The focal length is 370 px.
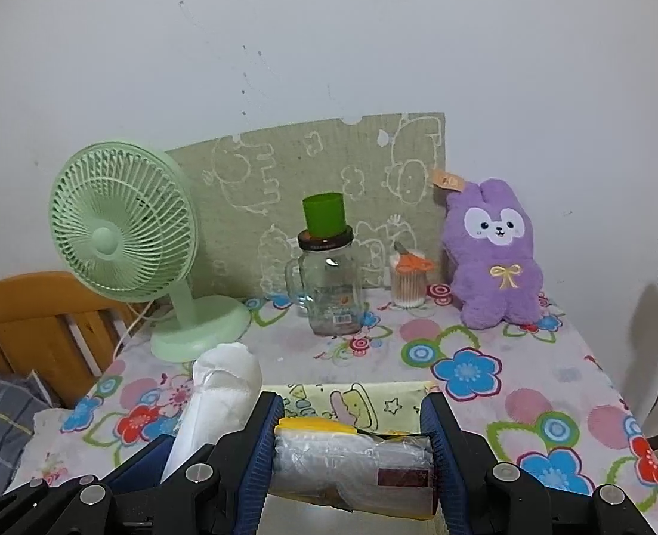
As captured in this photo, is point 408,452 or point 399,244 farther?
point 399,244

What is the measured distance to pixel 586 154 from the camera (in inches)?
19.22

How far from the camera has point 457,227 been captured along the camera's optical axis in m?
0.49

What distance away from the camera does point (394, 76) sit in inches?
19.19

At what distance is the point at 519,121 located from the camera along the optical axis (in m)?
0.49

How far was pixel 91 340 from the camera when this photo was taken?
703mm

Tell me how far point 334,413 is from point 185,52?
56.7cm

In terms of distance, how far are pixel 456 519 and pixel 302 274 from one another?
0.42 metres

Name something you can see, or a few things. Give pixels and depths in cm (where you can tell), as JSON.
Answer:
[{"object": "flowered cloth", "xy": [533, 377], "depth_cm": 35.9}, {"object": "clear plastic packet", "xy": [354, 464]}, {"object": "fluffy purple plush rabbit", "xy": [497, 257], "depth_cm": 45.1}]

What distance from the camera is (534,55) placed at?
0.44 metres

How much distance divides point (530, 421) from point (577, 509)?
0.30 m

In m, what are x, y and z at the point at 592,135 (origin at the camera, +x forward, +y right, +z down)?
(0.473, 0.433, -0.238)

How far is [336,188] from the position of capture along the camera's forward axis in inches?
22.34

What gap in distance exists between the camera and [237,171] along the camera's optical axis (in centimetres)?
56.9

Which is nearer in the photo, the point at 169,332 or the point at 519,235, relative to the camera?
the point at 519,235

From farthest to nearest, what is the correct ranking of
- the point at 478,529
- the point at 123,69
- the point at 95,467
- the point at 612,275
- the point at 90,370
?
the point at 90,370, the point at 612,275, the point at 123,69, the point at 95,467, the point at 478,529

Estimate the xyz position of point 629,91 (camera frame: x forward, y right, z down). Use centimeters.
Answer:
(42.5, 50.9, -33.1)

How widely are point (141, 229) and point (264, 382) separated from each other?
0.23 metres
